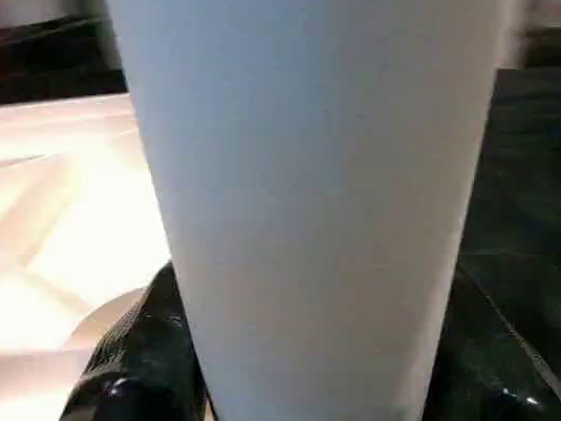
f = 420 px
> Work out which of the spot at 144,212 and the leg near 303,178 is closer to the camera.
The leg near 303,178.
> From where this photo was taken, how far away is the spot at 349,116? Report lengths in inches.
Approximately 1.7 in.
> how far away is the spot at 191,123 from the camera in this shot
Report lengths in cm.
Approximately 4.5 cm.
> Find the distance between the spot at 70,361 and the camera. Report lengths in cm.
Approximately 15.6 cm.
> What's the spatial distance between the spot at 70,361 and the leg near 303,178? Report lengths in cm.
Approximately 15.3 cm.
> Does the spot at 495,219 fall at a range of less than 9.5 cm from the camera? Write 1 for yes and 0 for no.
0
